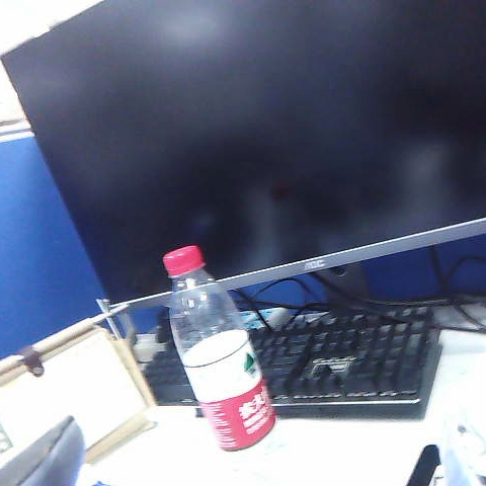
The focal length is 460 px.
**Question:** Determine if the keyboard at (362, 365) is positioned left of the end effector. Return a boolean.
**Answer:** false

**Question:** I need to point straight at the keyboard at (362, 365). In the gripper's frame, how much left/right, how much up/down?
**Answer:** 6.6cm to the right and 28.0cm down

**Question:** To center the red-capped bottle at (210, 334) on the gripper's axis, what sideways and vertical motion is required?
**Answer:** 7.8cm to the left and 20.2cm down

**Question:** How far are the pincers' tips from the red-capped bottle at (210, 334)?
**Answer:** 32.4cm

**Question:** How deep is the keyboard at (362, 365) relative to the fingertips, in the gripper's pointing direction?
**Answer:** 28.2cm

